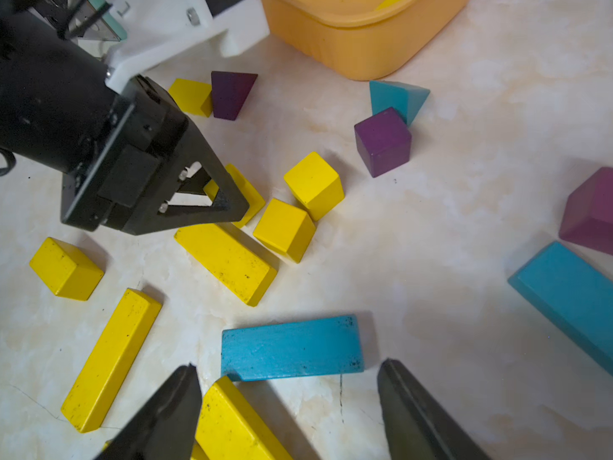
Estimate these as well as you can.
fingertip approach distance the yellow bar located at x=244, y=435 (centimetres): 2.7
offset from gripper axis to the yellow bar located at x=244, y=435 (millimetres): 25 to the left, then 81 down
